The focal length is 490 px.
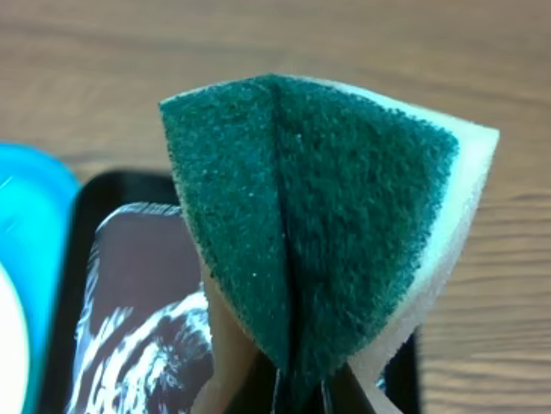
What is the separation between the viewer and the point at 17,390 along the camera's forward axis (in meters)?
0.246

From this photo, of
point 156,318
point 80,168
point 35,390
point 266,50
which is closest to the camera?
point 35,390

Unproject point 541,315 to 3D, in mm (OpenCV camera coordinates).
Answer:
(182, 74, 327)

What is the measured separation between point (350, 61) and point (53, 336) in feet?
0.897

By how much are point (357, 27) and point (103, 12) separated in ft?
0.628

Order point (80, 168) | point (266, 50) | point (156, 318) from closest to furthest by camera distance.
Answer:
1. point (156, 318)
2. point (80, 168)
3. point (266, 50)

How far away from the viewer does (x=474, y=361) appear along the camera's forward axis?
0.307 m

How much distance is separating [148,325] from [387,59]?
263mm

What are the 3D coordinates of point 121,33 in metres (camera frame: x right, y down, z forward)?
(-0.107, -0.121, 0.342)

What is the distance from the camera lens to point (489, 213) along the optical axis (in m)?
0.348

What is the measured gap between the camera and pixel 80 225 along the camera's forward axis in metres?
0.260

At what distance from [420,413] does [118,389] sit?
0.517 feet

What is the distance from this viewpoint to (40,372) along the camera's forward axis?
9.87 inches

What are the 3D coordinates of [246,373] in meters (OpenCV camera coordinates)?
(-0.004, 0.027, 0.080)

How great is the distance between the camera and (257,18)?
36.9cm

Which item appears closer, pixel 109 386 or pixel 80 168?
pixel 109 386

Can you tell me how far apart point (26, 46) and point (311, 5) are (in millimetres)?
210

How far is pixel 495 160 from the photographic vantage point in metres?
0.366

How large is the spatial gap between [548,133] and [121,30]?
340 mm

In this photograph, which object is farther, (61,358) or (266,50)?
(266,50)

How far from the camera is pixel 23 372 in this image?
0.249 metres

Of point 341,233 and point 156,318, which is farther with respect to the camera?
point 156,318

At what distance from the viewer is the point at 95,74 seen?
32.6 centimetres
